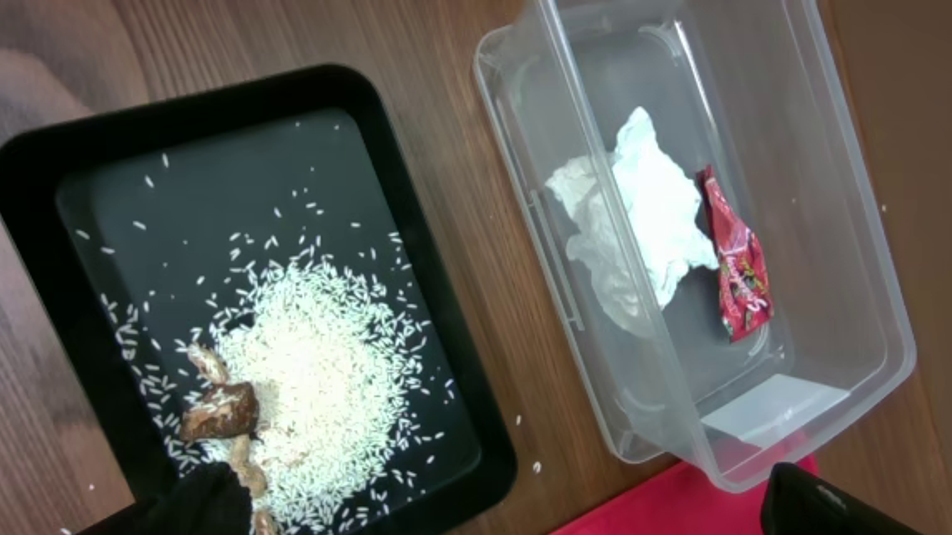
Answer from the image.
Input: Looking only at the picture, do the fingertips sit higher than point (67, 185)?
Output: No.
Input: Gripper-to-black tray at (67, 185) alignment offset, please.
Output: 9.2 inches to the left and 0.1 inches up.
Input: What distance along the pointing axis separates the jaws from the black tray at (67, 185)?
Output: ~8.4 inches.
